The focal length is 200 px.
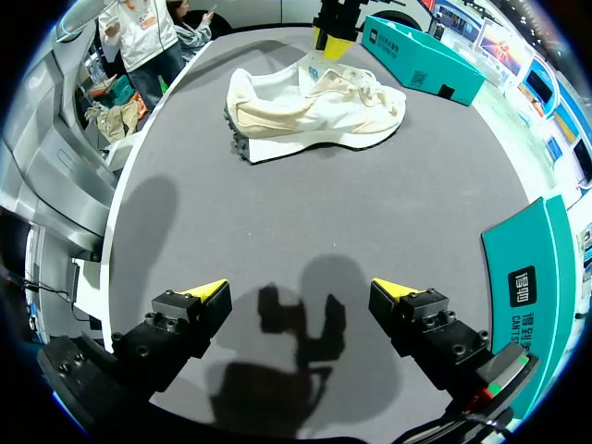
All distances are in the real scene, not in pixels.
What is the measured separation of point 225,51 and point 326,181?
0.661 metres

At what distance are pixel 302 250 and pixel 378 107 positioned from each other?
22.4 cm

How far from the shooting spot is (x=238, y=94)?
7.60 inches

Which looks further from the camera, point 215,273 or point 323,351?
point 215,273

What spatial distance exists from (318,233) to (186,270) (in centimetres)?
16.8

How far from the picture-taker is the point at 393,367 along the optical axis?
156mm

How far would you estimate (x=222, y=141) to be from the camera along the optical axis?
285 millimetres

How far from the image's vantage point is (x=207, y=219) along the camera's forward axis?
0.757 feet

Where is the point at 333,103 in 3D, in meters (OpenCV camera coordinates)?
(0.041, -0.134, 0.212)

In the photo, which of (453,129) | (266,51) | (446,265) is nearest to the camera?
(446,265)

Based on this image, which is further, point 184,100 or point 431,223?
point 184,100

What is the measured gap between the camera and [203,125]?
0.305 m

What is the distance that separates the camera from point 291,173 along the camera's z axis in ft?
0.847

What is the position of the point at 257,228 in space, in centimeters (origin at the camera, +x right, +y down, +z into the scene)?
(-5.0, 1.9, 22.7)

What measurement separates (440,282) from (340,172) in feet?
0.673

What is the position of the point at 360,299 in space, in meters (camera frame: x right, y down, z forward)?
(0.066, 0.095, 0.194)

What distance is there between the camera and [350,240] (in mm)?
222

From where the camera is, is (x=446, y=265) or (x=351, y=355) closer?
(x=351, y=355)

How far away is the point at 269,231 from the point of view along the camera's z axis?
226mm

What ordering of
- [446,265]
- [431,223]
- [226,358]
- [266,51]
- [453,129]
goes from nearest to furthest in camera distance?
[226,358]
[446,265]
[431,223]
[453,129]
[266,51]

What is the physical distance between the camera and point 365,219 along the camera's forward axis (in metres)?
0.232

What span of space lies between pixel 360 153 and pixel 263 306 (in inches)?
9.65

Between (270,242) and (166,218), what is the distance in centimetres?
15.8
